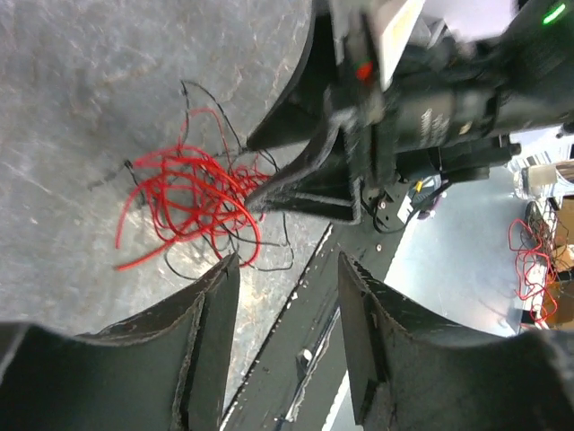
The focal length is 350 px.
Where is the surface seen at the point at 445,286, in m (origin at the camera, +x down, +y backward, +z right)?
(0.109, -0.540, 0.236)

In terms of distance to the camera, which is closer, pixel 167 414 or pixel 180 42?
pixel 167 414

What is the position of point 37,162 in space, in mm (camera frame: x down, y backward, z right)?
(-38, -246, -181)

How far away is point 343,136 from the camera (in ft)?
0.603

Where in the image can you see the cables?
(188, 202)

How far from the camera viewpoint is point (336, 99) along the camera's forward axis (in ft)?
0.529

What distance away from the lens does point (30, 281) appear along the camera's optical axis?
23.9 cm

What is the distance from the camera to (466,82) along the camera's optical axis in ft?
0.602

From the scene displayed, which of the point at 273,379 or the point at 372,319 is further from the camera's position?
the point at 273,379

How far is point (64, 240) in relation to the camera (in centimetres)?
25.2

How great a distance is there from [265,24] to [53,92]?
8.76 inches

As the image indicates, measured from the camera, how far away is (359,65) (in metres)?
0.166

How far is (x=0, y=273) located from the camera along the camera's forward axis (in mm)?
230

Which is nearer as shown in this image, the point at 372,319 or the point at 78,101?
the point at 372,319

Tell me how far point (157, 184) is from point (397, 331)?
0.869 feet

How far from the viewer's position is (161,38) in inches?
12.09

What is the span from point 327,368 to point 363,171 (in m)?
0.272
